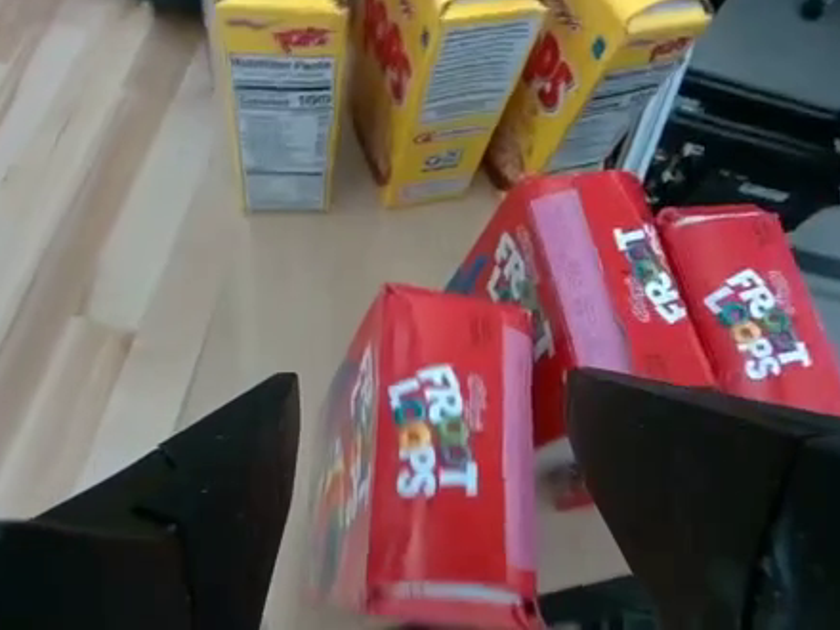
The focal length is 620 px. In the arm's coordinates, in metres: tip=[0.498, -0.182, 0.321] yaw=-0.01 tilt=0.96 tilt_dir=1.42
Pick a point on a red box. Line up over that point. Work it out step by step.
Red box: pixel (424, 459)
Going straight down, the gripper lands at: (395, 454)
Gap right in the image: about 0.006 m
Gap up in the image: about 0.000 m
Image right, in the arm's axes = (cos(yaw), sin(yaw)) = (cos(-0.01), sin(-0.01)) = (1.000, -0.010)
Image up, in the arm's axes = (-sin(yaw), cos(yaw)) = (0.010, 1.000)
Move = gap right * image right + gap up * image up = 0.006 * (1.000, -0.010) + 0.000 * (0.010, 1.000) = (0.006, 0.000) m
Target = tip + move = (0.498, -0.182) + (0.006, 0.000) = (0.504, -0.182) m
Length of the move = sqrt(0.006^2 + 0.000^2) = 0.006 m
Lined up to begin with (within 0.02 m)? 0.006 < 0.02, so yes
